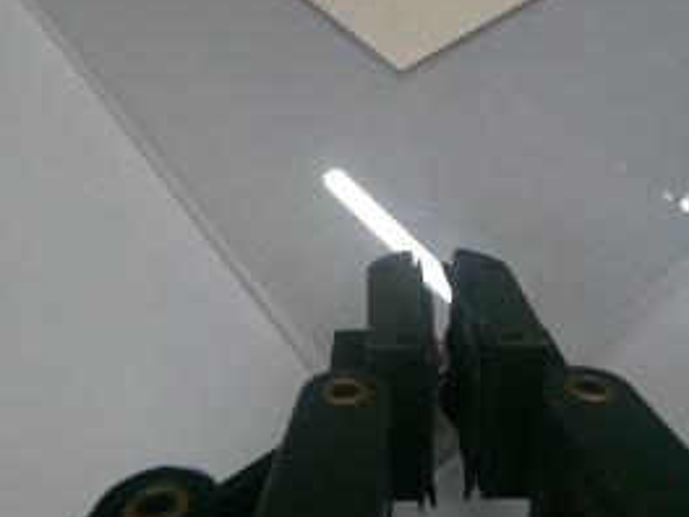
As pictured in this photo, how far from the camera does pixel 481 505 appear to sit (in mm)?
91

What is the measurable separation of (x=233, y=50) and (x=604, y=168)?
0.114 m

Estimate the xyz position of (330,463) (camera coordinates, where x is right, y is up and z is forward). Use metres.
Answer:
(-0.001, -0.020, 0.057)

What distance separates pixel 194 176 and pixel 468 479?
0.339 feet

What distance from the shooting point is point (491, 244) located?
118 millimetres

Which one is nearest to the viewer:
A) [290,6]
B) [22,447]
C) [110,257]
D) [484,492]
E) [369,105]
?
[484,492]

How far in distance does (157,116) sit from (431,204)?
0.271ft

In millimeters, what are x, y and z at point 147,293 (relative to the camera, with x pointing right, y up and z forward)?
(-44, -8, 132)

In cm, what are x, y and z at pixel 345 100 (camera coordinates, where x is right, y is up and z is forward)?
(0.1, 4.5, 16.1)

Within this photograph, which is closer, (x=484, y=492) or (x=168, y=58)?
(x=484, y=492)

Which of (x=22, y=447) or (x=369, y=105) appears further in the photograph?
(x=369, y=105)

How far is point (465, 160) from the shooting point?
14.6 cm

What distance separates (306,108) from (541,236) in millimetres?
74

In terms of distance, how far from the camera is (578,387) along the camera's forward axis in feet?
0.216

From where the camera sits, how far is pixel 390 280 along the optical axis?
90mm

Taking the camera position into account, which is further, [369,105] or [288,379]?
[369,105]

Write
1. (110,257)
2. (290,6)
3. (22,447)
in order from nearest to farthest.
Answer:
(22,447) → (110,257) → (290,6)

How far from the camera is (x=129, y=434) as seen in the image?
0.115m

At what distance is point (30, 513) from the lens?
0.358 ft

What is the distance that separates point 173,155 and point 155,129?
1.2 centimetres

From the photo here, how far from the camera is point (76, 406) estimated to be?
0.392 feet

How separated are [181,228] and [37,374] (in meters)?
0.044

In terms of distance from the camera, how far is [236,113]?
16.2cm
